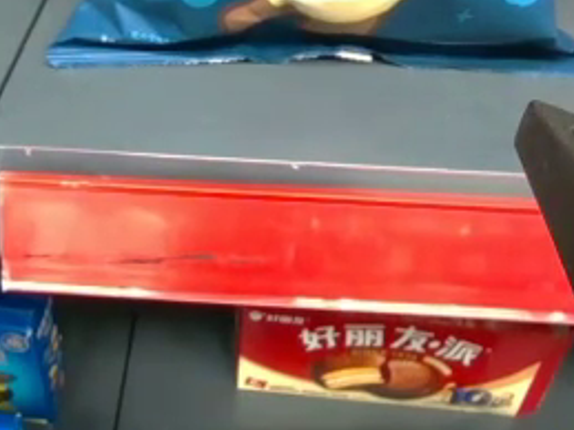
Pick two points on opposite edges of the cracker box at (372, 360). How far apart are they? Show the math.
True size ≈ 24.3 cm
Opposite edges: (240, 353), (554, 370)
Size in pixels = √((554 - 240)² + (370 - 353)²) = 314 px
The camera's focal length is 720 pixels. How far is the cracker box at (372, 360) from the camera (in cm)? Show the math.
Distance = focal length · true size / size in pixels = 720 · 24.3 / 314 = 55.7 cm
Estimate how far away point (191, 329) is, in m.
0.646
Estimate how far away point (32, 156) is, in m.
0.245
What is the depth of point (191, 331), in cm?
64.4
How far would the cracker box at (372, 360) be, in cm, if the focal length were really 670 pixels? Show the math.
Distance = focal length · true size / size in pixels = 670 · 24.3 / 314 = 51.9 cm
